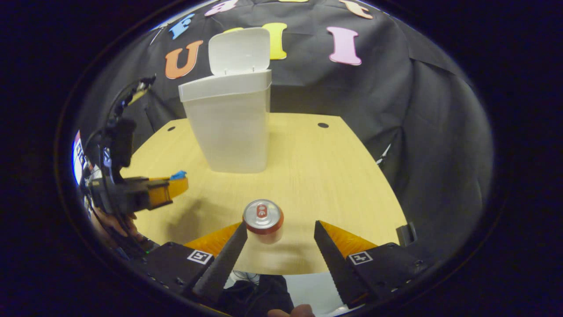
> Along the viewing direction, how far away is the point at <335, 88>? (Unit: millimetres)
593 millimetres.
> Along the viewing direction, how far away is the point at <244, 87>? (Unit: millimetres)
224 millimetres.
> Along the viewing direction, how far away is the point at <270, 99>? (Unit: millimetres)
671 millimetres.
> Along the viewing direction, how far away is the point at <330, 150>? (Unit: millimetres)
488 millimetres.
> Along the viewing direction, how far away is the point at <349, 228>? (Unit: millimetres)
267 millimetres.
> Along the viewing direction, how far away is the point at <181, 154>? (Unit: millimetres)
452 millimetres.
